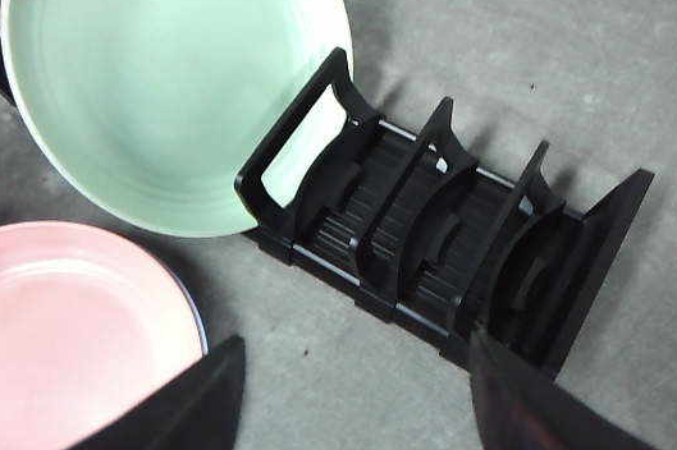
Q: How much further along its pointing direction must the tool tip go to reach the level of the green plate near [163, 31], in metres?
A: 0.231 m along the approach axis.
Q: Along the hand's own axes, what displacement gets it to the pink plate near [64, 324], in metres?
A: Shift 0.172 m to the left, 0.112 m down and 0.192 m forward.
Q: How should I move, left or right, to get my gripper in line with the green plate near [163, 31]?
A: For the green plate near [163, 31], it's left.
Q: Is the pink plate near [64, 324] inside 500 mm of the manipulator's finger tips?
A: Yes
